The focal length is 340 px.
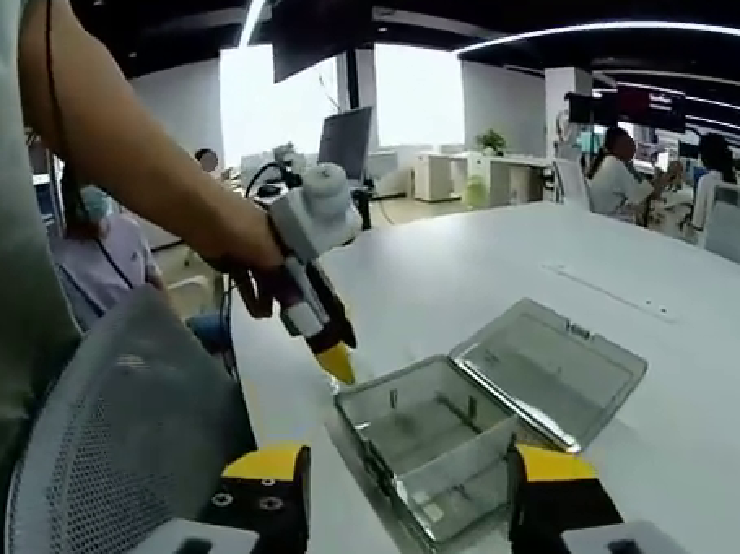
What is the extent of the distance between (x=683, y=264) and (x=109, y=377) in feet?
3.511

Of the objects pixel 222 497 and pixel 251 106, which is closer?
pixel 222 497

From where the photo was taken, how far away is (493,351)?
31.9 centimetres

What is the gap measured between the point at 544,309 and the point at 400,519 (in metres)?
0.252

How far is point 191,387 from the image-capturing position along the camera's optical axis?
0.300m

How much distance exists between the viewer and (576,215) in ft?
3.389

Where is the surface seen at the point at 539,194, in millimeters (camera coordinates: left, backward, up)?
(-2106, -3864, 1078)

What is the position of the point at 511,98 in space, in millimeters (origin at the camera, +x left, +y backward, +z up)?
(-2336, -4933, 3111)

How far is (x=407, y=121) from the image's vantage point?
4.588 m

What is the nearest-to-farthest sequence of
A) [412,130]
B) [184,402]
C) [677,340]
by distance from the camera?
1. [184,402]
2. [677,340]
3. [412,130]

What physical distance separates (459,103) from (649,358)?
17.464 ft

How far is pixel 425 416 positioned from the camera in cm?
30.5

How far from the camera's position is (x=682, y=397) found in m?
0.248

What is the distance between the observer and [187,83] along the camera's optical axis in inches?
131.07

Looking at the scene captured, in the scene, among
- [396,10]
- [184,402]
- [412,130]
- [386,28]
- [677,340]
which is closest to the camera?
[184,402]

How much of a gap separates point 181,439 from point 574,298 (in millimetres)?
572

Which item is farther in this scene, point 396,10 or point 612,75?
point 612,75

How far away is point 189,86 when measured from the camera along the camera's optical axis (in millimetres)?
3354

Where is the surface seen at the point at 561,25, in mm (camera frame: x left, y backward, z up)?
(-2324, -2968, 3298)

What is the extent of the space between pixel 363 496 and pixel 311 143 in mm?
4267

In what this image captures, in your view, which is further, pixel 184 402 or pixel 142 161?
pixel 184 402

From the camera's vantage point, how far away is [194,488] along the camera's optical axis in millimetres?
208

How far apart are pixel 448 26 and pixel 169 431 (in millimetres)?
4997
